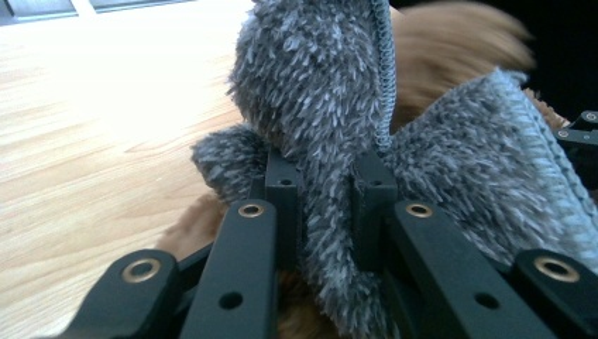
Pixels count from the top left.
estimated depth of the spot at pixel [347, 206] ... 9.2 centimetres
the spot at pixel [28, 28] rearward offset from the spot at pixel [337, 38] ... 21.5 centimetres
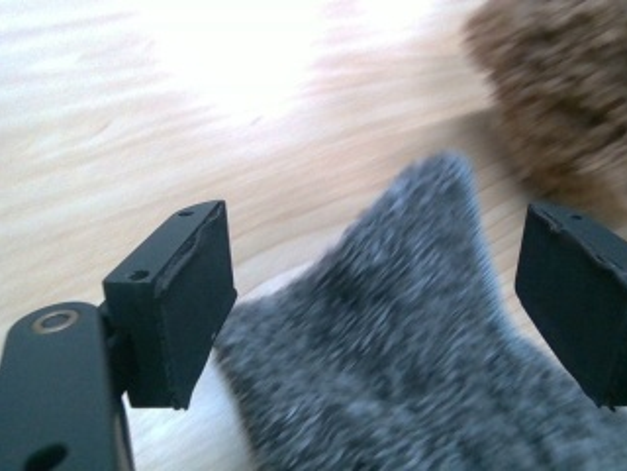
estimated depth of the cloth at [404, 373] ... 16.3 centimetres
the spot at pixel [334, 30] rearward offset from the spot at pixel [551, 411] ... 13.3 centimetres
